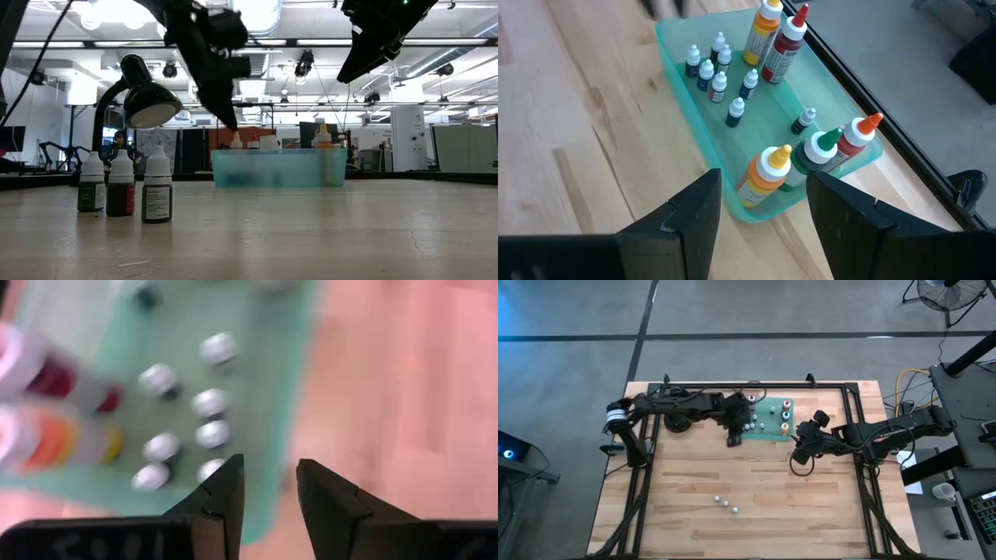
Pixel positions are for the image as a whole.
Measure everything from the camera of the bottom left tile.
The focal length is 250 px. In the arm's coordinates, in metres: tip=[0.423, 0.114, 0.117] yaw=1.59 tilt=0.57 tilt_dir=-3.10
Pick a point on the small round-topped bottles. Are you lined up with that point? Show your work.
Small round-topped bottles: pixel (209, 432)
Where the gripper would land: (266, 472)
Error right in the image: about -0.043 m
Error up in the image: about 0.029 m
Image right, in the arm's axes = (cos(yaw), sin(yaw)) = (cos(1.59), sin(1.59)) = (-0.019, 1.000)
Image up, in the arm's axes = (-sin(yaw), cos(yaw)) = (-1.000, -0.019)
Move = error right * image right + error up * image up = -0.043 * (-0.019, 1.000) + 0.029 * (-1.000, -0.019) = (-0.028, -0.044) m
New position = tip + move = (0.423, 0.114) + (-0.028, -0.044) = (0.395, 0.070) m
Length of the move = sqrt((-0.028)^2 + (-0.044)^2) = 0.052 m
Lined up (within 0.02 m)? 0.052 >= 0.02, so no
